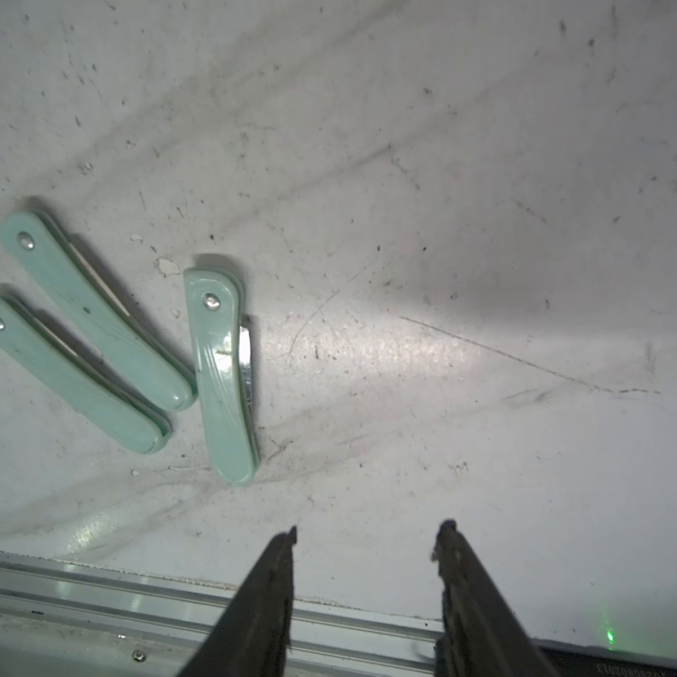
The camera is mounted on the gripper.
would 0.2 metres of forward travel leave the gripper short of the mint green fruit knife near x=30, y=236 no
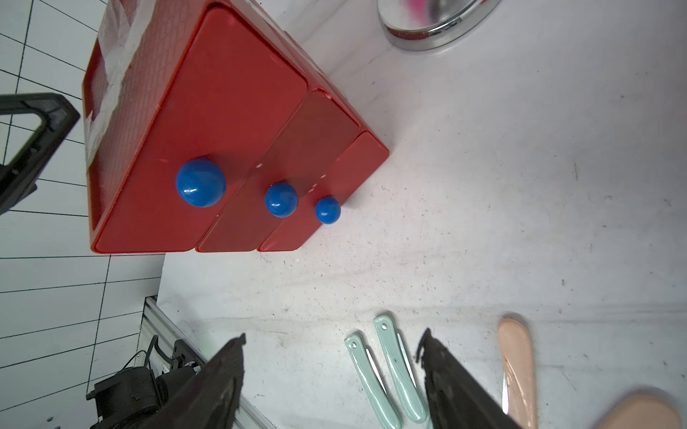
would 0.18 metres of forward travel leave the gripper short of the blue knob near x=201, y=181 no
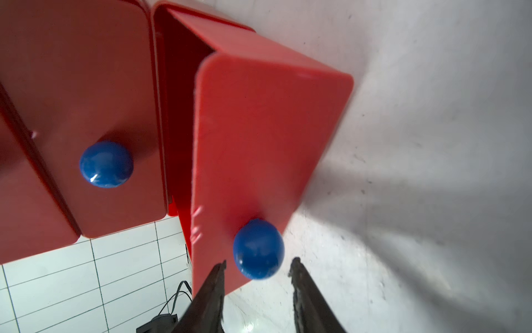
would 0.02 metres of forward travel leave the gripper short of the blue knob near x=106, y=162 yes
